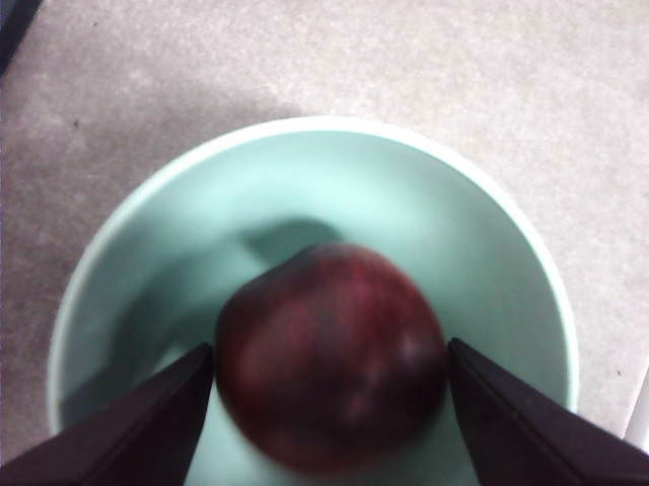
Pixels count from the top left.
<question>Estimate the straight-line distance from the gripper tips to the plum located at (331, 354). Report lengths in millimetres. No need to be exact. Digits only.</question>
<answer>26</answer>
